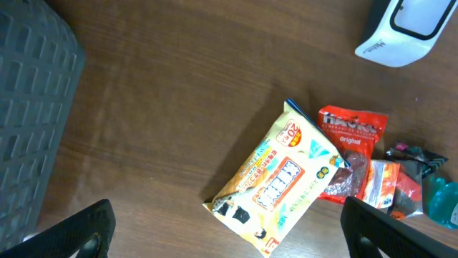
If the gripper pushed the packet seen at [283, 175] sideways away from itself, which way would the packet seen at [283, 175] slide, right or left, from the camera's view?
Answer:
Right.
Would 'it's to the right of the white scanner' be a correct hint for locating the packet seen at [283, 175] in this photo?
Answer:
No.
